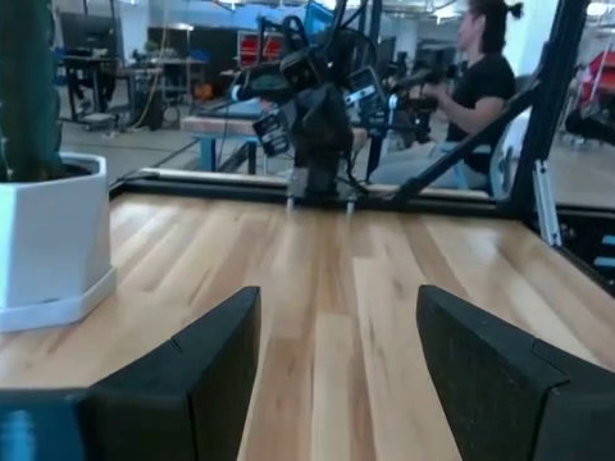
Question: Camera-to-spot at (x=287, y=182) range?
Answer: 0.820 metres

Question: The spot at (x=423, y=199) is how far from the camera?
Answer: 0.798 metres

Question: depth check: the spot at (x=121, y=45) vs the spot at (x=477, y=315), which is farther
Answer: the spot at (x=121, y=45)

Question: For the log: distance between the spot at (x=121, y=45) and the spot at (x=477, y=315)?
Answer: 5.205 metres

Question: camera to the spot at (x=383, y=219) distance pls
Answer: 0.719 metres

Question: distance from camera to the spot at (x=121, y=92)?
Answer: 4.687 metres

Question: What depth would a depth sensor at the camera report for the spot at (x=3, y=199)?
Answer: 0.321 metres

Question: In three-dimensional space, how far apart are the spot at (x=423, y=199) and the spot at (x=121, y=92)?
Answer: 4.780 metres

